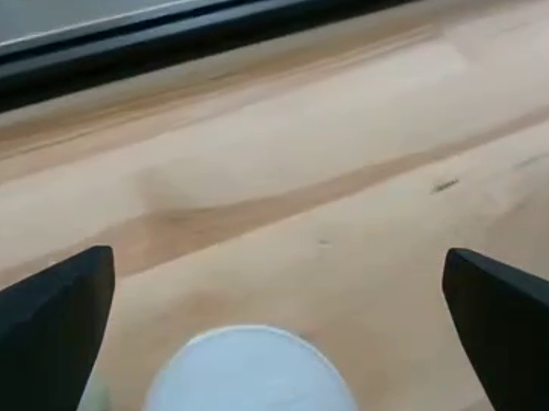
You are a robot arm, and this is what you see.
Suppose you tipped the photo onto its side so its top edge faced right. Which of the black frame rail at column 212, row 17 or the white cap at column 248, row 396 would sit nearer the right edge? the black frame rail
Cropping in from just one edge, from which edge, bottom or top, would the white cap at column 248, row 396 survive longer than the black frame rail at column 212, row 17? top
